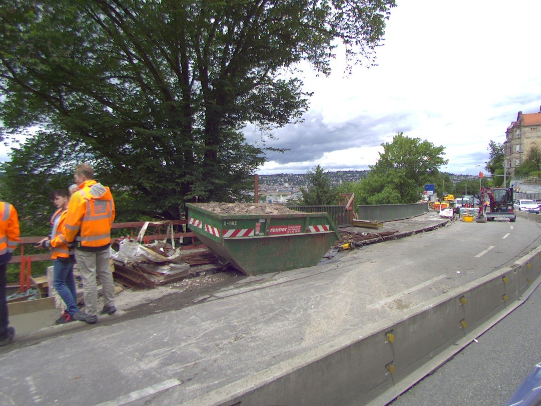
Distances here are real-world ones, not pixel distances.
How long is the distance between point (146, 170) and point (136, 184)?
61 cm

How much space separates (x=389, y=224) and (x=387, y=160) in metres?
23.5

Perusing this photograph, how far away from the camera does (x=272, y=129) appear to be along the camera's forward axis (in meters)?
17.7

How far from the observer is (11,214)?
3630 millimetres

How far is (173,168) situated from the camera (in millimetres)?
10565

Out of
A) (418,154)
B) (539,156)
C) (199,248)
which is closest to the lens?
(199,248)

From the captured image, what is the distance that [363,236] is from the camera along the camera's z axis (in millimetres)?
12287

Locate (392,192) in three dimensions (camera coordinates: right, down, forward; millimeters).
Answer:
(12960, -1069, 35273)

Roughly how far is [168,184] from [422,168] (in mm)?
33330

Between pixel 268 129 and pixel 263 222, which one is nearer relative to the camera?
pixel 263 222

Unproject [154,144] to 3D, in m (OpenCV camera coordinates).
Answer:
(-3.56, -1.72, 10.34)

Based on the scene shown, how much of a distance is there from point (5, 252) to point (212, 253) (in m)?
4.97

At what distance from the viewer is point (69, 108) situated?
959cm

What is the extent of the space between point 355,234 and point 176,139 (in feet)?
23.2

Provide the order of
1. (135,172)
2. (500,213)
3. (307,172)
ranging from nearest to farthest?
(135,172) < (500,213) < (307,172)

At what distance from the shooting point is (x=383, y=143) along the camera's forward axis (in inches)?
1639

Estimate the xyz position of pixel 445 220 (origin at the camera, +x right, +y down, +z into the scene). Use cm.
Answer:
(1202, 114, 2286)

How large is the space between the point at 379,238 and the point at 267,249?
718cm

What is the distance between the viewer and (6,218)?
11.9 ft

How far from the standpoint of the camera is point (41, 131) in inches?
475

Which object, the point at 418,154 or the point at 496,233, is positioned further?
the point at 418,154

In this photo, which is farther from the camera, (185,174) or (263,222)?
(185,174)

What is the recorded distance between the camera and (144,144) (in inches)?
405
